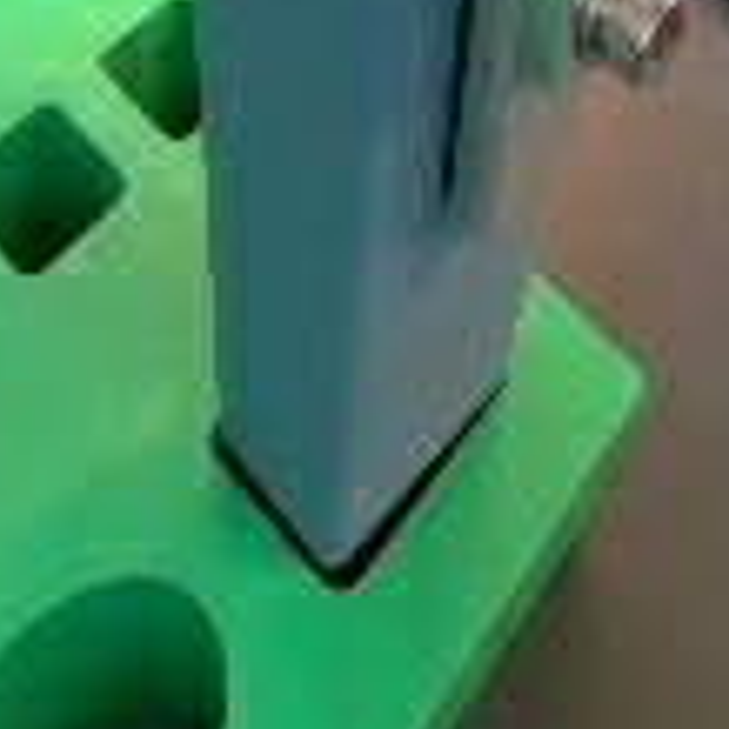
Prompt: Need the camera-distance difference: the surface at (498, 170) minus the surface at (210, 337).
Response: -6.3 cm

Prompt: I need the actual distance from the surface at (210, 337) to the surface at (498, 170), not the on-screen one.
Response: 8.0 cm

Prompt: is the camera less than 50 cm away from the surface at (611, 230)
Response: yes

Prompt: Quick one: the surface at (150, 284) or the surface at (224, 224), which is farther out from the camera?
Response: the surface at (150, 284)

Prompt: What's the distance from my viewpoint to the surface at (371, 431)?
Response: 16.3 cm

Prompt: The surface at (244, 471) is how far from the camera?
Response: 19.0 cm

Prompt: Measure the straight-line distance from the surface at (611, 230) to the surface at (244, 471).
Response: 14.1 cm

